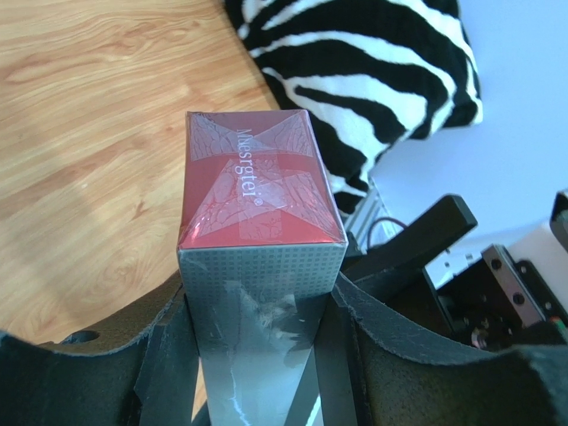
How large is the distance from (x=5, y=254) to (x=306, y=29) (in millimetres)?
472

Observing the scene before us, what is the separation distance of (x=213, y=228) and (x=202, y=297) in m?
0.022

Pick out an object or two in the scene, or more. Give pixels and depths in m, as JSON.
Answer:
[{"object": "zebra cloth", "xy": [357, 71], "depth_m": 0.573}, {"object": "dark red carton", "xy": [260, 191], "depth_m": 0.101}]

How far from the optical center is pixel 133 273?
1.197 ft

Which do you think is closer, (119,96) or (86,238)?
(86,238)

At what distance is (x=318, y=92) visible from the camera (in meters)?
0.590

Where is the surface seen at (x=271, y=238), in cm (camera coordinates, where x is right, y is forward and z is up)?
(-0.3, 9.2, -0.6)

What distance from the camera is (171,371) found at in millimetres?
85

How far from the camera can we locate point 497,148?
0.754 metres

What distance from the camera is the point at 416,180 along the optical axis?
0.860 m

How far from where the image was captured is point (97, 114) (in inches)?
14.64

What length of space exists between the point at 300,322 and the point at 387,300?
0.474 feet

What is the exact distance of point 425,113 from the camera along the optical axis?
0.639 meters

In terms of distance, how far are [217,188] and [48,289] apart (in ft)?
0.897

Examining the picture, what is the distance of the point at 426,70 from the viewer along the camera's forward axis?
23.58 inches

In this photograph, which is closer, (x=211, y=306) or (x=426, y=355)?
(x=426, y=355)

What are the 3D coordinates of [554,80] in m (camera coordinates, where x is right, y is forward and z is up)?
(0.449, 0.663, 0.220)

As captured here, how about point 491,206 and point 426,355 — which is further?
point 491,206
